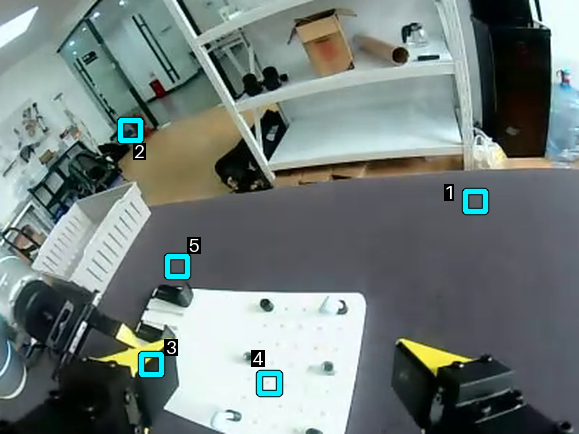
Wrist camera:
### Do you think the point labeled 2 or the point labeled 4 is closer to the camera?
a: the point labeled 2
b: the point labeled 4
b

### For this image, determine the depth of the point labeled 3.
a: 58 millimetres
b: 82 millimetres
b

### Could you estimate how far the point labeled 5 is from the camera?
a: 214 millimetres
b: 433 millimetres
b

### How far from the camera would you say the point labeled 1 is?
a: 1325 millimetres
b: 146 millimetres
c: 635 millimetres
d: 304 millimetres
d

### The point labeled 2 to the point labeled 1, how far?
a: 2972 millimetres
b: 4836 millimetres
b

